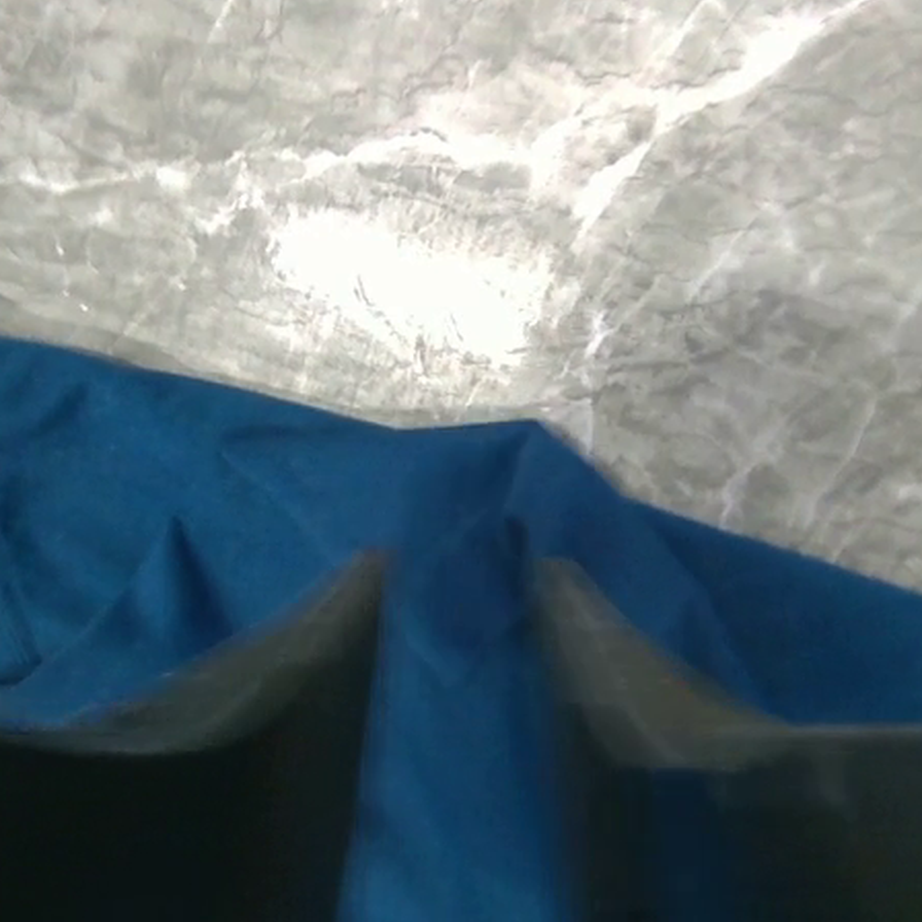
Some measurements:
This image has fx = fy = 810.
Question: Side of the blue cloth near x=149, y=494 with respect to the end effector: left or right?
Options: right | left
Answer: left

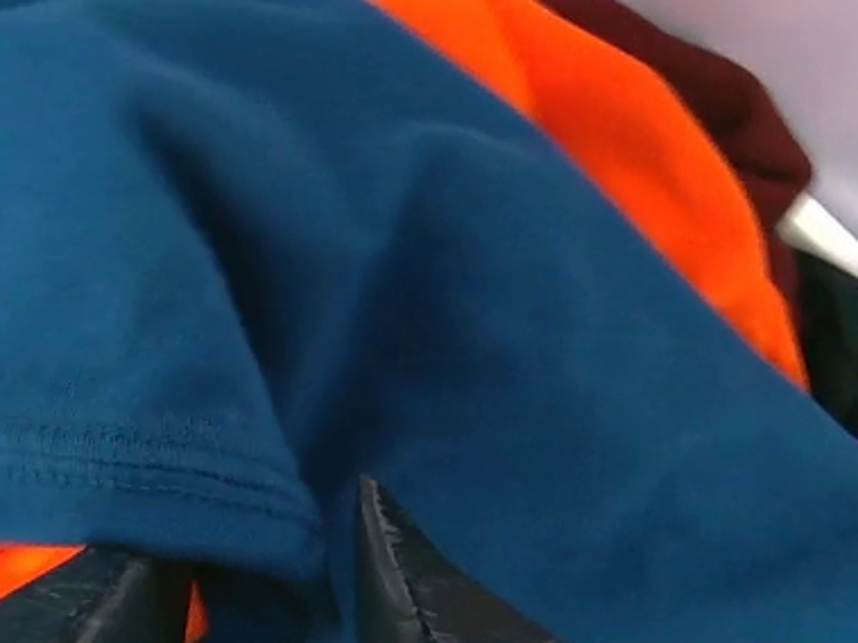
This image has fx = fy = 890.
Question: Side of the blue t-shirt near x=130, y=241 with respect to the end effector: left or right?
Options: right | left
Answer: left

